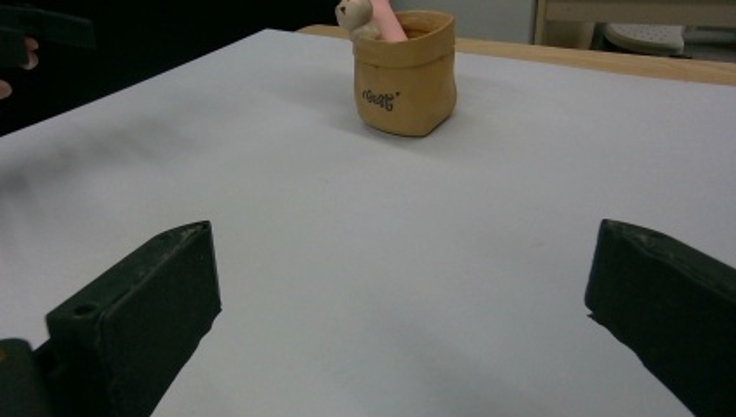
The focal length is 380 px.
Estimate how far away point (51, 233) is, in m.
0.290
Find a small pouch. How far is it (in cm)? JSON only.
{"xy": [405, 70], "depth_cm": 26.8}
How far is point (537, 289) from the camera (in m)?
0.178
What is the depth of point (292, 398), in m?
0.159
